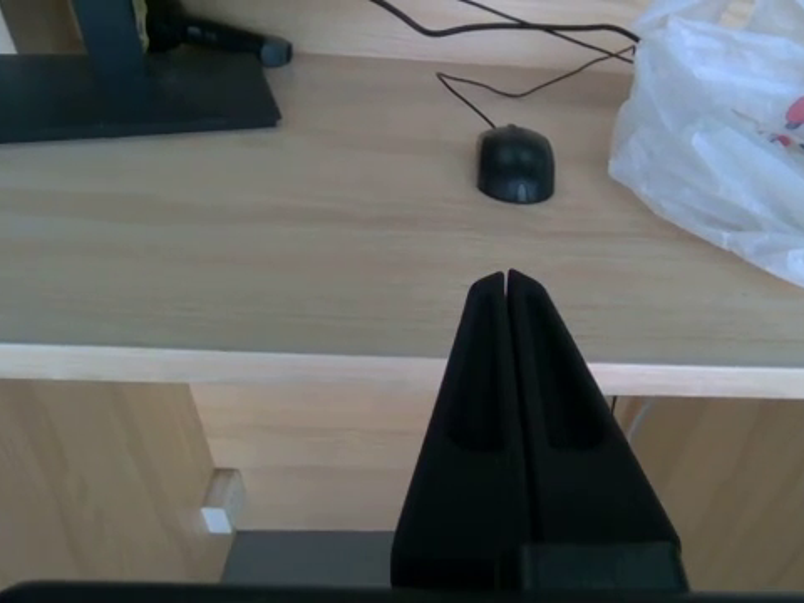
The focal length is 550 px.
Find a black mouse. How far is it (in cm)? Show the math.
Pixel: (518, 168)
Edges: (478, 164), (553, 164)
Span in the image = 553 − 478 = 75 px
Actual span ≈ 4.9 cm
Depth = focal length × actual span ÷ span in the image = 550 × 4.9 ÷ 75 = 35.9 cm
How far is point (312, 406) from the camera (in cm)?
91.3
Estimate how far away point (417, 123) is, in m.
0.447
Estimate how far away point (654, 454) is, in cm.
82.6
